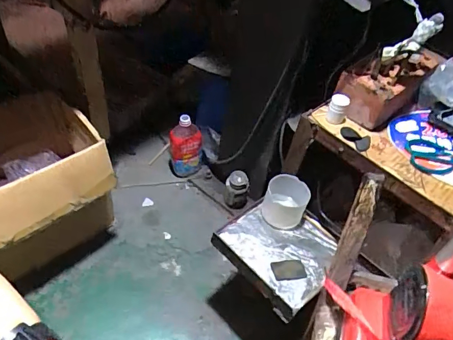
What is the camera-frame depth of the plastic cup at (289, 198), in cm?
87.5
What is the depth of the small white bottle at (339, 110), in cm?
79.9
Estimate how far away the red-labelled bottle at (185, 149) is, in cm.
121.9
